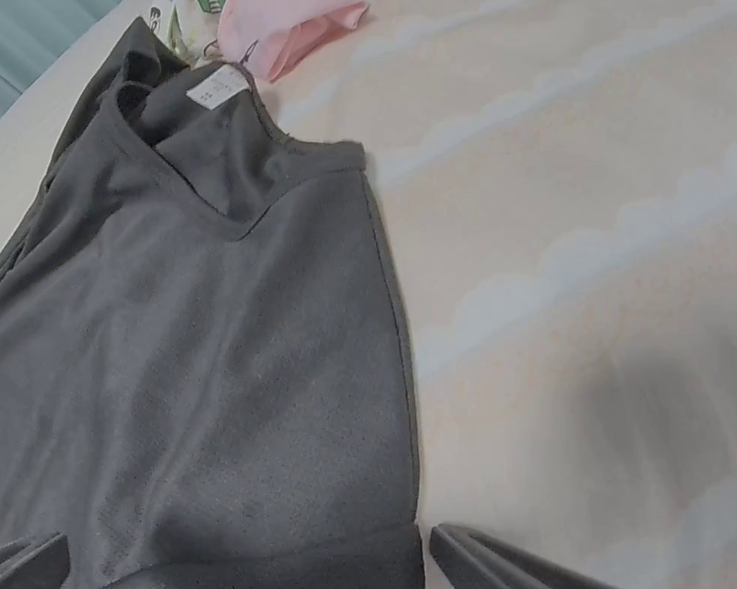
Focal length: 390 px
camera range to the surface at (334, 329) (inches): 4.8
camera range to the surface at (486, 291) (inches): 4.8
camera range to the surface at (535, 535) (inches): 3.4
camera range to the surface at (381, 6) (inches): 9.1
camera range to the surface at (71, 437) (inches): 5.2
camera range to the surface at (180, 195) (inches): 7.2
